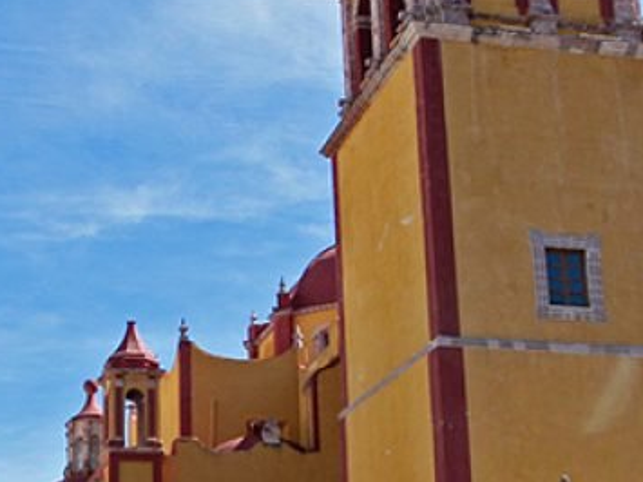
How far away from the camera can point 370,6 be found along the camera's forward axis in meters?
32.0

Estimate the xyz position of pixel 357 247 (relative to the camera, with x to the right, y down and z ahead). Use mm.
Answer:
(753, 141, 30350)

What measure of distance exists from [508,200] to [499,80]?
246 centimetres

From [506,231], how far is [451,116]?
242 cm

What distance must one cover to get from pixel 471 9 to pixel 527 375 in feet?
24.2

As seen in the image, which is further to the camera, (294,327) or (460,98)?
(294,327)

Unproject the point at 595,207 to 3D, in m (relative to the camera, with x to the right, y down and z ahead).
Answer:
(5.15, -0.61, 27.78)

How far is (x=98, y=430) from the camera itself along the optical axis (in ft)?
180

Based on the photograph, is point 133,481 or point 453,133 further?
point 133,481

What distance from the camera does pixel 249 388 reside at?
39719mm

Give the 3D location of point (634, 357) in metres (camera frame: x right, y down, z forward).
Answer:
(5.71, 2.16, 26.71)

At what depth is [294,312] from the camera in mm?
42013

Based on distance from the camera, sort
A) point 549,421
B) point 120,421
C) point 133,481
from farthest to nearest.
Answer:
point 120,421 > point 133,481 > point 549,421

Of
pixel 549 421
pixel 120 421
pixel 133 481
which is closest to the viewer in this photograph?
pixel 549 421

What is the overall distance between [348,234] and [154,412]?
12949 mm

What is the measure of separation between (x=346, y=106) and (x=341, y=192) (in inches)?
74.9

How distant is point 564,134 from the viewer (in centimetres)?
2815

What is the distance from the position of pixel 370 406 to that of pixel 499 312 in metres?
3.90

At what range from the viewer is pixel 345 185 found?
31685 millimetres

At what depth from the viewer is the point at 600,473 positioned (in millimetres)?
25709

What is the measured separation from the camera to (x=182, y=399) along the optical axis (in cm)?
3942

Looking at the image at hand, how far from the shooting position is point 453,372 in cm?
2546

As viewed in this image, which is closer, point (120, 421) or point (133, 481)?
point (133, 481)
